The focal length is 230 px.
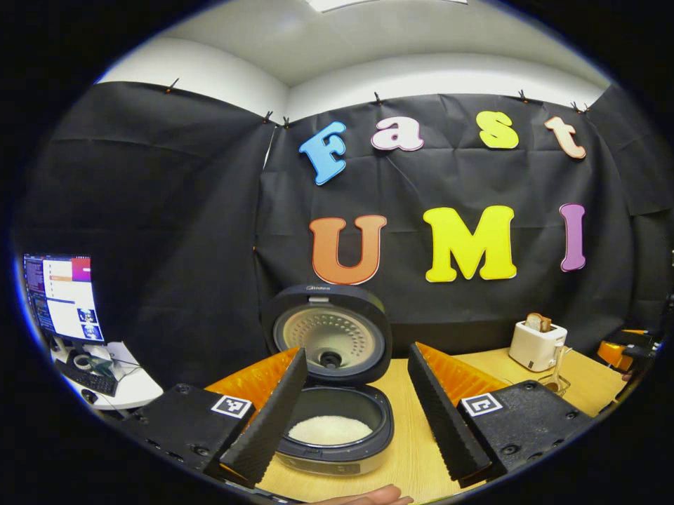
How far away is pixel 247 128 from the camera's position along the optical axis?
88.4 cm

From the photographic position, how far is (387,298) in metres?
0.748

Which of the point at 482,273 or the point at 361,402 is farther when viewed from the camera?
the point at 482,273

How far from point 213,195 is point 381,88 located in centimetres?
101.6

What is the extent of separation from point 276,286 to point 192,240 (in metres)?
0.409

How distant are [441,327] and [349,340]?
1.636 feet

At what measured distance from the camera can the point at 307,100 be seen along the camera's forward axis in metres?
1.015

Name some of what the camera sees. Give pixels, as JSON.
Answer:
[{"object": "pot", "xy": [328, 430]}]

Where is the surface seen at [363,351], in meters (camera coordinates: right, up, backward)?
(0.040, -0.186, -0.334)

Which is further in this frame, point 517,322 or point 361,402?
point 517,322

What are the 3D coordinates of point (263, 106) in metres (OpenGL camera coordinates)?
(-0.447, 0.934, -0.956)

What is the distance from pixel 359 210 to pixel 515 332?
0.773m

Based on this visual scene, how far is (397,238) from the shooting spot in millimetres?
758

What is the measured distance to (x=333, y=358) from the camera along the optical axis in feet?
1.126

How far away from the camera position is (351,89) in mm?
921

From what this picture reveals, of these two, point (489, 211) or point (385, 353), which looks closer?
point (385, 353)

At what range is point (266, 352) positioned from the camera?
89.9 centimetres

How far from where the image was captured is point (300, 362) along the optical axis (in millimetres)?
124
